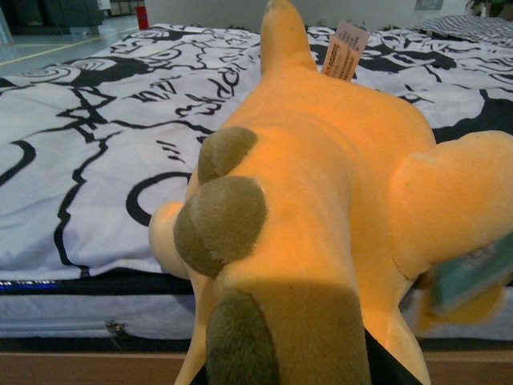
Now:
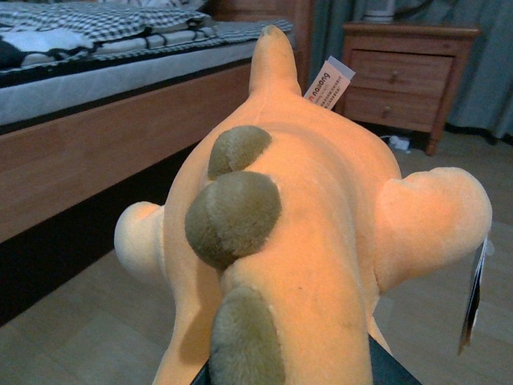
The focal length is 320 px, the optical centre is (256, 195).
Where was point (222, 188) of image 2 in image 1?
moved
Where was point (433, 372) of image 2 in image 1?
out of view
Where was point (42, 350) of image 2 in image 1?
out of view
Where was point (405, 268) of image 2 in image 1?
moved
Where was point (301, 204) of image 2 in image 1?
moved
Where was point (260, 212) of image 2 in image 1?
moved
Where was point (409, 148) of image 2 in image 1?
hidden
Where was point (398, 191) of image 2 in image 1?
moved
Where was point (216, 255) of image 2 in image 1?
on the gripper
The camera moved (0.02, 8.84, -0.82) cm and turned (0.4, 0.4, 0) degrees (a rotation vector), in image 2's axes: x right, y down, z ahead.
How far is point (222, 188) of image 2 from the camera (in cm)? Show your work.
Same point in image 1: it moved, so can't triangulate
Estimated depth ≈ 6.6 cm
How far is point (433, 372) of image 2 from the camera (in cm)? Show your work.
Same point in image 1: out of view, so can't triangulate
Estimated depth ≈ 59.7 cm
